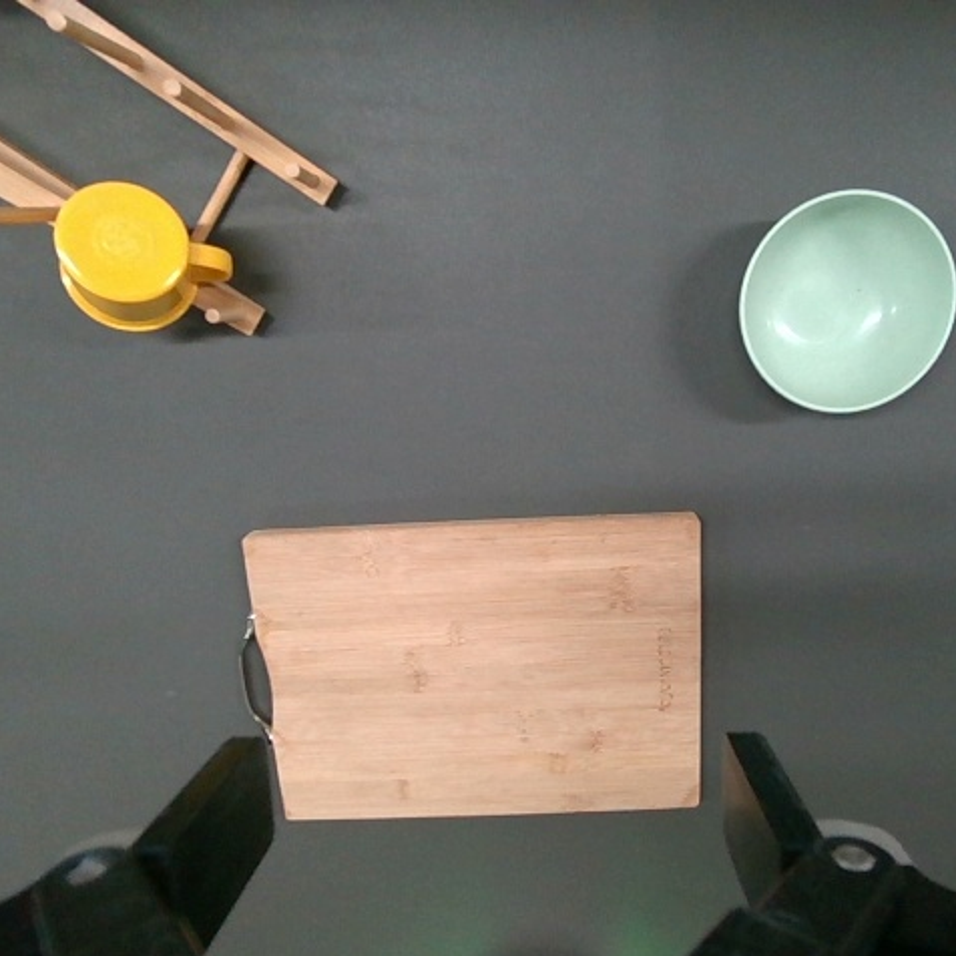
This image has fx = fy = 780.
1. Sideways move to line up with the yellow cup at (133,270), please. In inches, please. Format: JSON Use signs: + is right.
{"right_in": -8.7}
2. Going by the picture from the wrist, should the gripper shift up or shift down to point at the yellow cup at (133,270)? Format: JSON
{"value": "up"}
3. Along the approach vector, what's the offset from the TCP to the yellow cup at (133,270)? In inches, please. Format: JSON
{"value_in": 11.0}
